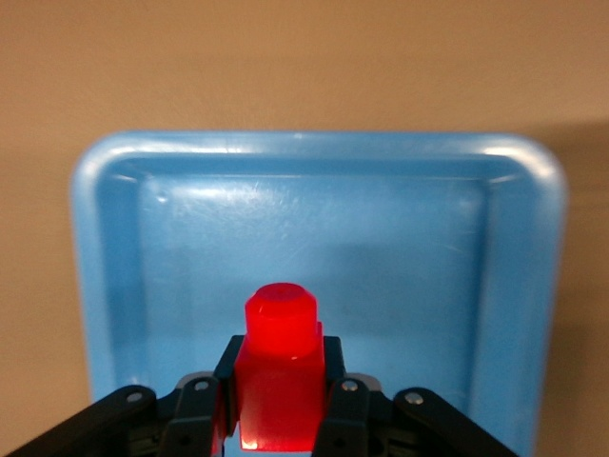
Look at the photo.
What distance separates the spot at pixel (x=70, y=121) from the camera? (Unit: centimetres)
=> About 21.8 cm
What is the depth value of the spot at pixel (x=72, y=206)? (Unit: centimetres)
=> About 19.6 cm
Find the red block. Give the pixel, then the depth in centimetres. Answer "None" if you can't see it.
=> (x=279, y=379), 12.7 cm
